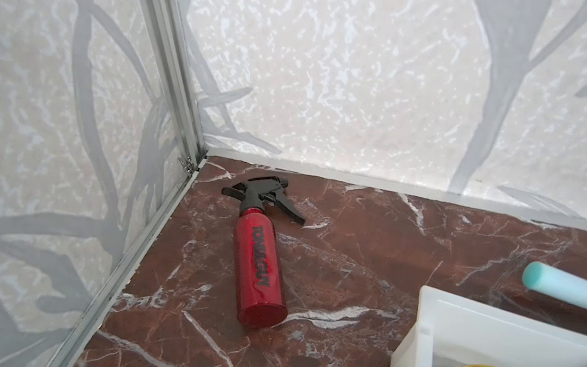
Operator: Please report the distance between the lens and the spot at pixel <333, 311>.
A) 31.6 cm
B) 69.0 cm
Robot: A
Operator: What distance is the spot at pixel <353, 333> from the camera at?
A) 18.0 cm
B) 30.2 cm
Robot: B
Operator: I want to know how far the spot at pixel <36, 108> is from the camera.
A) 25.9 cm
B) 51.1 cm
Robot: A
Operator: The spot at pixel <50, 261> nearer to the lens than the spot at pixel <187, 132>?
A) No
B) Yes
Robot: B
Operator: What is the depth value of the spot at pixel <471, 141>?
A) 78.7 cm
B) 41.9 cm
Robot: B
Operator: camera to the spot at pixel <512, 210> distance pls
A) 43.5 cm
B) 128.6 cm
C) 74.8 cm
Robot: A
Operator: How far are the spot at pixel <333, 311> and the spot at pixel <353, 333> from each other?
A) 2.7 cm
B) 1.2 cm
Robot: A
